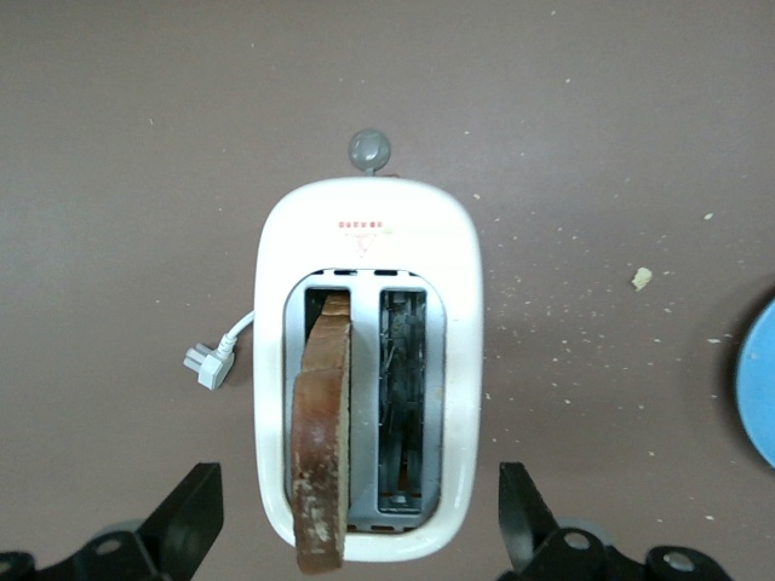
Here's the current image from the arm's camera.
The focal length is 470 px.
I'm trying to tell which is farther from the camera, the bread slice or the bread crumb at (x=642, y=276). My answer is the bread crumb.
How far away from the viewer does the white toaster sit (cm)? 25.1 cm from the camera.
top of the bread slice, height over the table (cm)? It reaches 23.9 cm.
